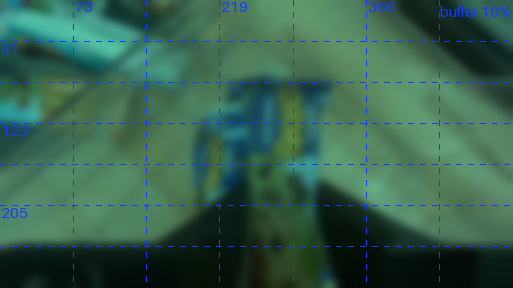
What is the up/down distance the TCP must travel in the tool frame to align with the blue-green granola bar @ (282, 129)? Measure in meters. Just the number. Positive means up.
+0.028
